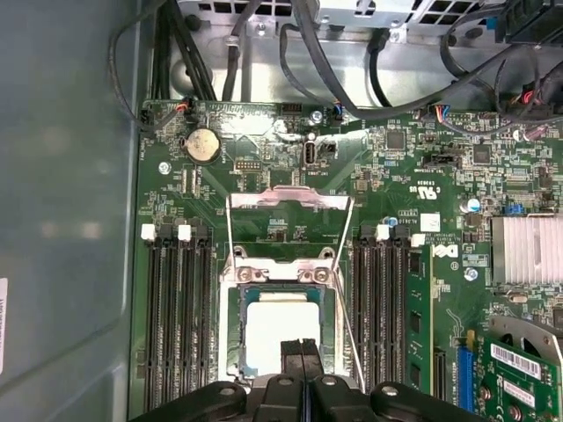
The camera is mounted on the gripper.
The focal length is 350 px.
1. Given the green motherboard at 265,131 and the point at 109,148, return the one farther from the camera.
the green motherboard at 265,131
2. Determine the distance from the green motherboard at 265,131 to the cpu at 281,331. I need it in meters.
approx. 0.123 m
3. Can you measure the point at 265,331 to the point at 329,40? I need it in meters.
approx. 0.199 m
4. For this image, is the cpu at 281,331 less than 0.1 m away from the camera?
nope
